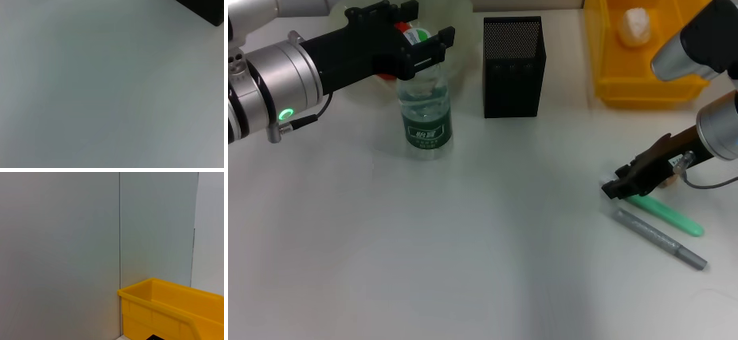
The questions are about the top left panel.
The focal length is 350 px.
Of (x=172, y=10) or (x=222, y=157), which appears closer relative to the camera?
(x=222, y=157)

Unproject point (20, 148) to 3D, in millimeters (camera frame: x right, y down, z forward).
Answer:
(-58, 42, 229)

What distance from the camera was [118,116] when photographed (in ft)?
0.747

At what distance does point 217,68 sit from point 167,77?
0.033 m

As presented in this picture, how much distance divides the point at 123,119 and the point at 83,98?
0.104ft

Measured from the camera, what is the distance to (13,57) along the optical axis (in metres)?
0.259

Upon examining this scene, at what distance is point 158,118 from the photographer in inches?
8.77

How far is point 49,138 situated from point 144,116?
6.3 cm

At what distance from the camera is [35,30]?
267mm

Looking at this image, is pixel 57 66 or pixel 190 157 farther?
pixel 57 66

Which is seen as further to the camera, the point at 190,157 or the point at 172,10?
the point at 172,10

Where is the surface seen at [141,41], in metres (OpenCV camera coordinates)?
(0.021, -0.030, 0.249)

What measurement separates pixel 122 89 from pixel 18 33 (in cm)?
9.5

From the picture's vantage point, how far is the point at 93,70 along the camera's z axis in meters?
0.244

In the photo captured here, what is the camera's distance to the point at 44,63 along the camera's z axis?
0.831 feet

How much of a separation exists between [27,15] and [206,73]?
0.142m

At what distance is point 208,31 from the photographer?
24.3cm

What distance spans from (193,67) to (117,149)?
7.4 centimetres

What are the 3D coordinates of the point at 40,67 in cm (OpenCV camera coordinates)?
(-5.1, -1.2, 25.2)

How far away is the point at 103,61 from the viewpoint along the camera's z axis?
0.247 m

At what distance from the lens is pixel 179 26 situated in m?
0.249
